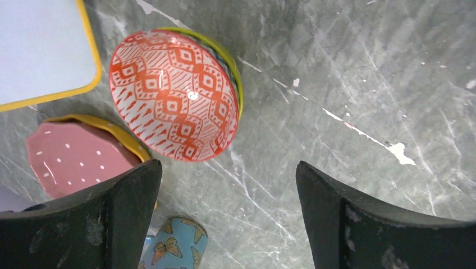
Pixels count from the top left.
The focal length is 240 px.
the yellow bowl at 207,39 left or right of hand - left
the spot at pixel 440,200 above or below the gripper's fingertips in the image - below
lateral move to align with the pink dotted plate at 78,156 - 0.221 m to the left
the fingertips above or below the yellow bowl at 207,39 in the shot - below
